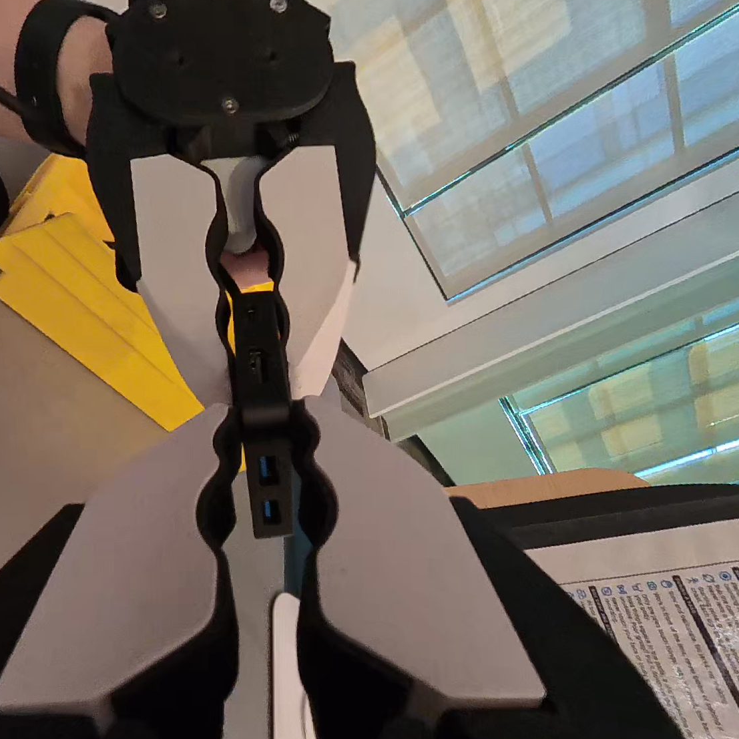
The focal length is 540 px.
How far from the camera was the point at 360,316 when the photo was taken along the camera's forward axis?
3.669 metres

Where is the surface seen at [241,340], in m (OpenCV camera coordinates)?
(-0.036, -0.008, 0.147)

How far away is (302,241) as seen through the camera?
6.89 inches

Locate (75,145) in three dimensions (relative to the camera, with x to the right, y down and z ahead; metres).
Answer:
(-0.145, -0.110, 0.258)

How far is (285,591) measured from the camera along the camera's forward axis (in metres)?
0.517

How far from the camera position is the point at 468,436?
467.3 cm

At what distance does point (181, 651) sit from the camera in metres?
0.062

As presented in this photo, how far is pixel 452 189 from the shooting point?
3276mm

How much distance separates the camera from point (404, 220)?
3.328 m

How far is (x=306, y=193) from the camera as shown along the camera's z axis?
18.0 cm

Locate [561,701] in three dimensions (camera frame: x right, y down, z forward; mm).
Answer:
(22, 40, 64)

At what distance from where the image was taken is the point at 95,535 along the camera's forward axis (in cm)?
7.8
